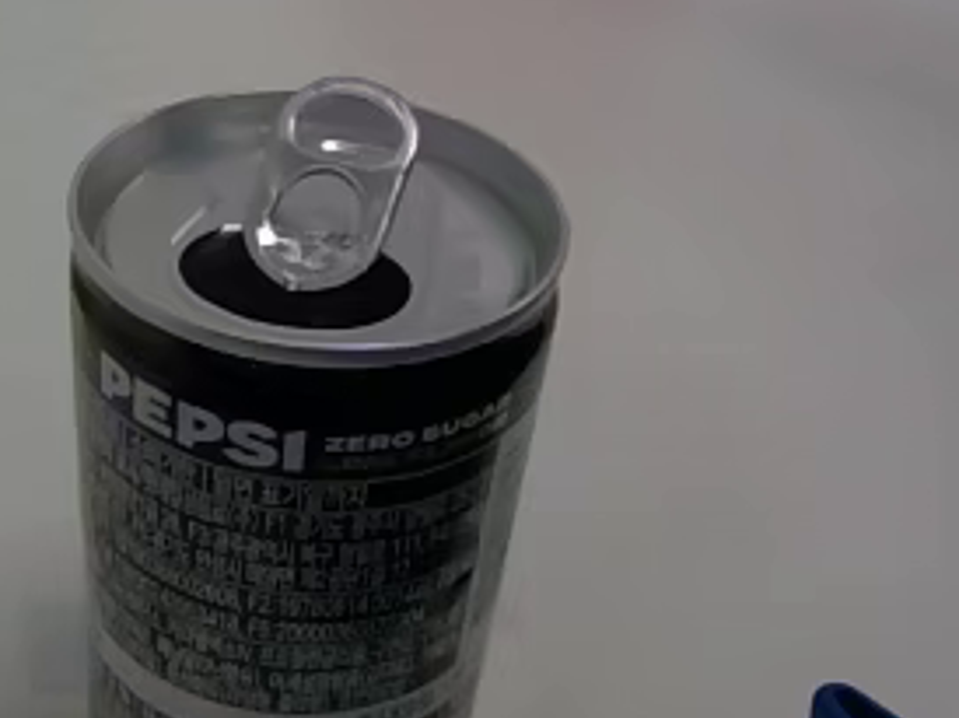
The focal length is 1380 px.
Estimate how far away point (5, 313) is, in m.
0.302
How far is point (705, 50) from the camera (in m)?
0.437
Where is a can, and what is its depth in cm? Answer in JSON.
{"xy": [316, 534], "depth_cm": 13.7}
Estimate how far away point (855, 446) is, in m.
0.280
